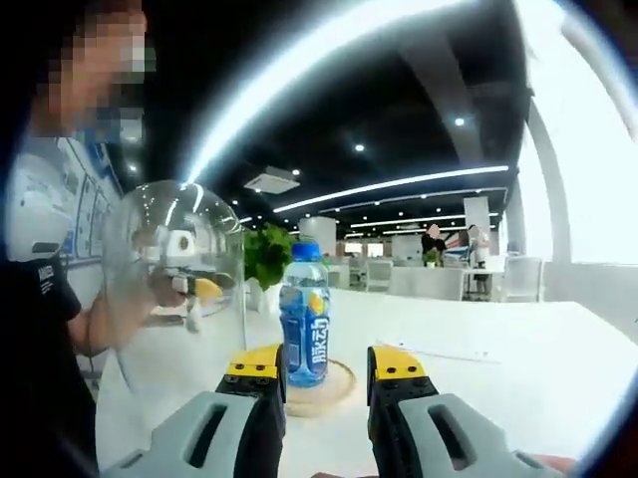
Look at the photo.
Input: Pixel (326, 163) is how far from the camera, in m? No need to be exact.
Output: 3.7 metres.
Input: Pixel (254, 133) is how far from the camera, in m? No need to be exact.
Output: 2.8 metres.
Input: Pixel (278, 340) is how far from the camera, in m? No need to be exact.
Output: 0.5 metres.
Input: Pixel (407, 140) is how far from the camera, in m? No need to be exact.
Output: 2.8 metres.
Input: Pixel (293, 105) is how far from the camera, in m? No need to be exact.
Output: 2.3 metres.
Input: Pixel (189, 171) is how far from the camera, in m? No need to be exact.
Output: 3.4 metres.
